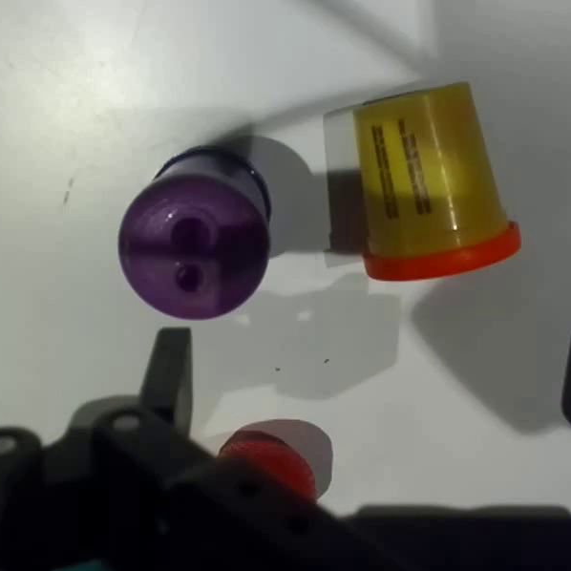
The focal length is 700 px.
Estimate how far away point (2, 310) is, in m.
0.279
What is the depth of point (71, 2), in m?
0.240
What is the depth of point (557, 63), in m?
0.240
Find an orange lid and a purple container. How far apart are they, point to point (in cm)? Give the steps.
Orange lid: at (460, 260), depth ≈ 21.3 cm
Purple container: at (193, 229), depth ≈ 20.1 cm
Difference in the image plane ≈ 8.1 cm
Depth difference = 21.3 − 20.1 = 1.2 cm
Straight-line distance = √(difference in the image plane² + depth difference²) = √(8.1² + 1.2²) = 8.2 cm
